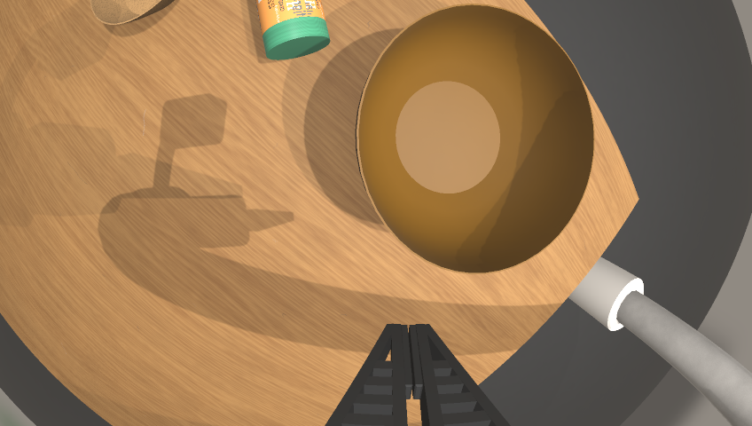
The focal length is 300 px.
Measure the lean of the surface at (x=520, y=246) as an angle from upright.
4°.
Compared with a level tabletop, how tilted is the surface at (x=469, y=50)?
56°.
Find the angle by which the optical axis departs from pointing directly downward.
17°.
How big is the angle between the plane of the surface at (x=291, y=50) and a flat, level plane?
90°.
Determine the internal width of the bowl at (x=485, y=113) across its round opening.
6.5 inches.
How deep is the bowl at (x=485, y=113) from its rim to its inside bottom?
3.1 inches.
